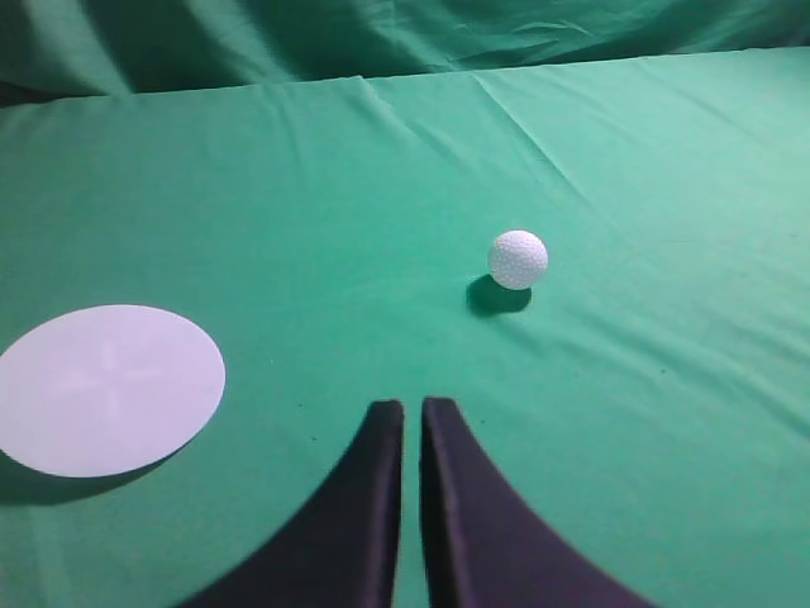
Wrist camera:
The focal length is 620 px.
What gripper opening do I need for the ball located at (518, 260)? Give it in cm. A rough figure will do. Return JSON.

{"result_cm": 4}

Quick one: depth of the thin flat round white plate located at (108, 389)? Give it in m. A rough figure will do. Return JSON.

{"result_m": 0.34}

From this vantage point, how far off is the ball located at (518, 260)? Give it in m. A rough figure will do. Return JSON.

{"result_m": 0.39}

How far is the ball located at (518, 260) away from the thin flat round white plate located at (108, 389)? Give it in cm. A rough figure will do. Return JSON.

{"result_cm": 25}

